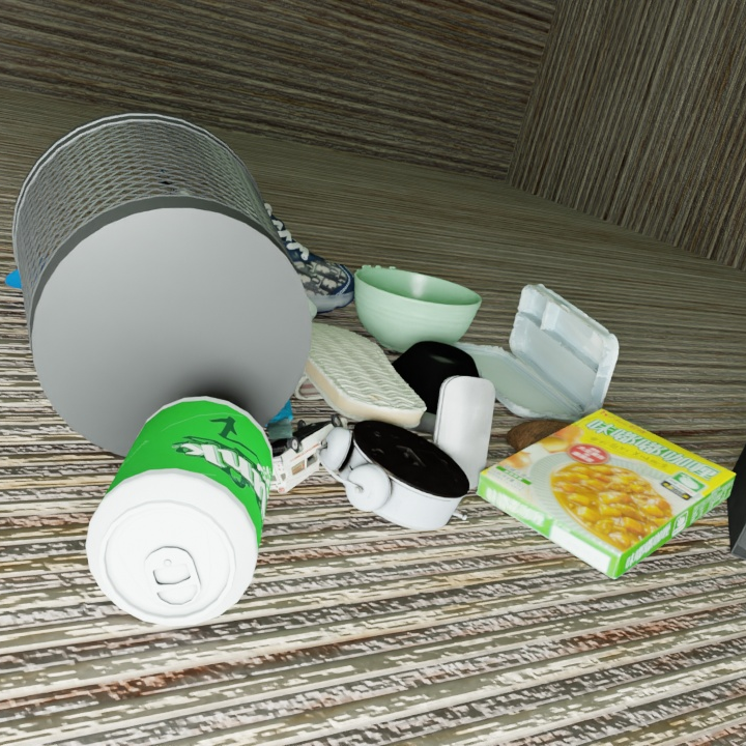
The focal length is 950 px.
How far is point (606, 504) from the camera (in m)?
0.750
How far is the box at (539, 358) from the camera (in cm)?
105.4
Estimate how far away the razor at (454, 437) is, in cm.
80.6
